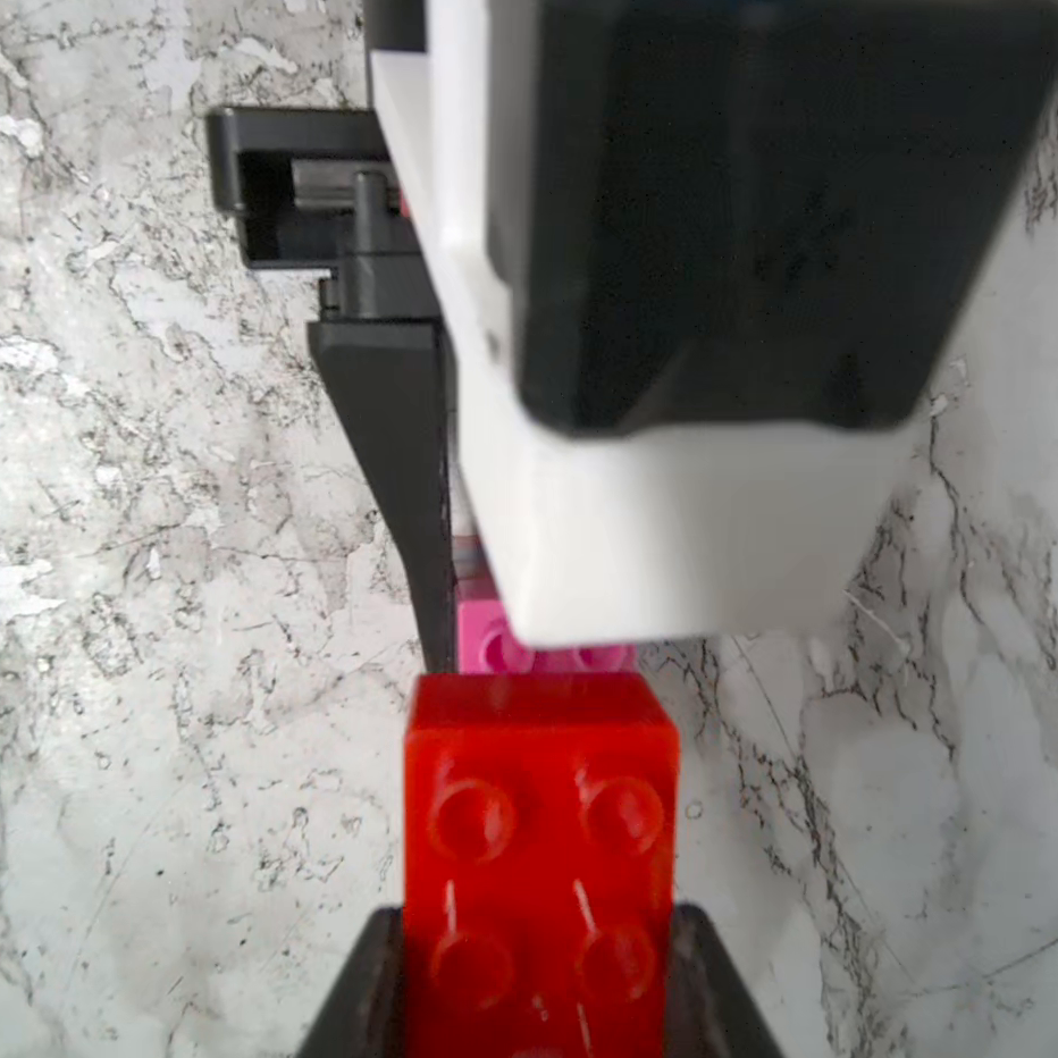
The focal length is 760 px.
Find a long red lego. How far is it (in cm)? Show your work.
Location: (539, 758)
Edges: (406, 948), (665, 949)
Apparent size = √((665 - 406)² + (949 - 948)²) = 259 px
Actual size ≈ 2.9 cm
Depth = focal length · actual size / apparent size = 760 · 2.9 / 259 = 8.5 cm
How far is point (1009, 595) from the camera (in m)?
0.241
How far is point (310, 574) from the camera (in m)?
0.201
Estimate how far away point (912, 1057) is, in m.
0.255
